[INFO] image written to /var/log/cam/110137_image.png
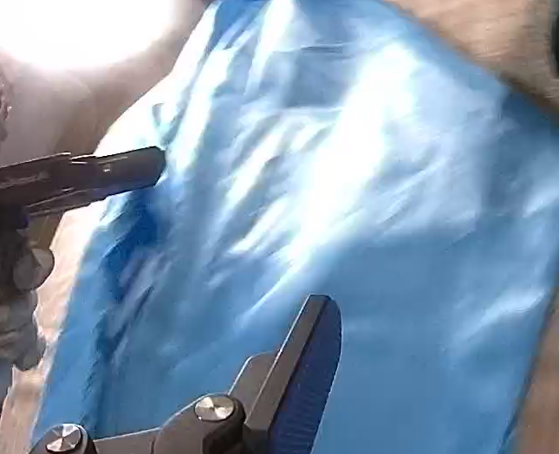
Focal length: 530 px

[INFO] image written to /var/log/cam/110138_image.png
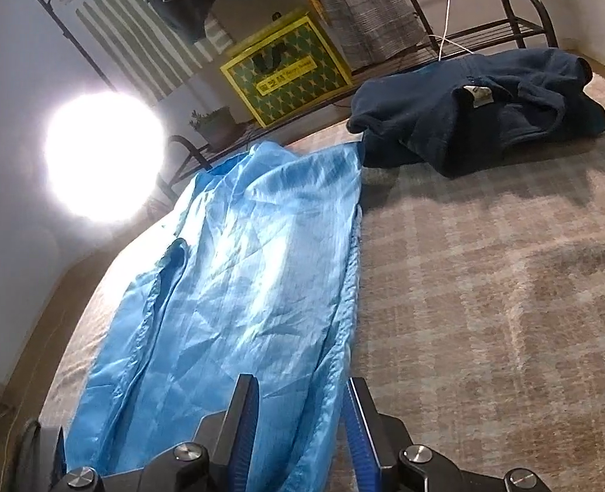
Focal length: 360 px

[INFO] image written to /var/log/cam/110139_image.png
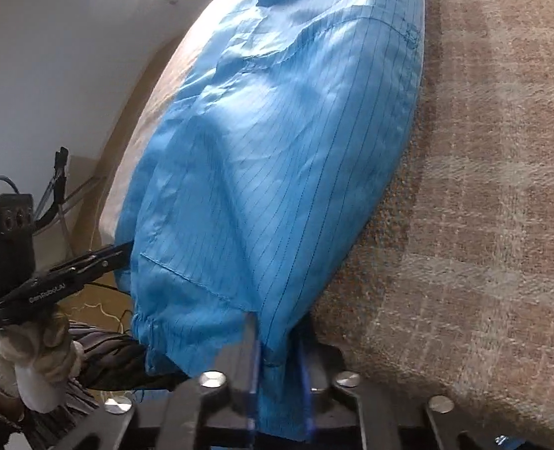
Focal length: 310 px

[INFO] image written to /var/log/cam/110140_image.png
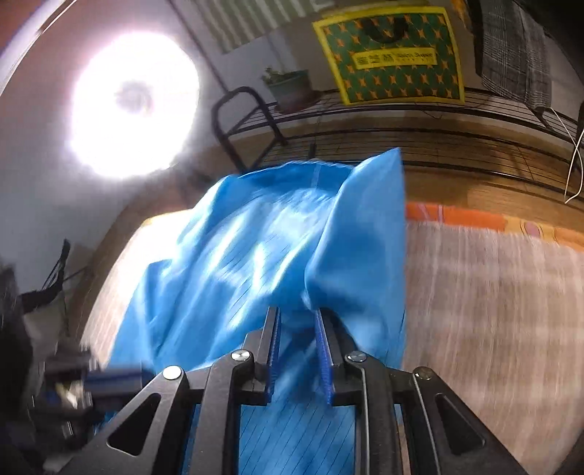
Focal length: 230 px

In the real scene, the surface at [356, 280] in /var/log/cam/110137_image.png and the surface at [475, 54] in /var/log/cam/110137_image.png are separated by 16.1 cm, point to point.
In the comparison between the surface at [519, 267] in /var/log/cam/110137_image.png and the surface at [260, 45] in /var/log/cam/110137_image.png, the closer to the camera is the surface at [519, 267] in /var/log/cam/110137_image.png.
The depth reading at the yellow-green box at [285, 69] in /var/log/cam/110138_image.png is 103.6 cm.
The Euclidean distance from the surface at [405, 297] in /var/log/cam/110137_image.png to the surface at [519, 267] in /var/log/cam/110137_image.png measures 4.3 cm.
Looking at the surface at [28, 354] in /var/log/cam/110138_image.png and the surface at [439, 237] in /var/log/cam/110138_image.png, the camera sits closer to the surface at [439, 237] in /var/log/cam/110138_image.png.
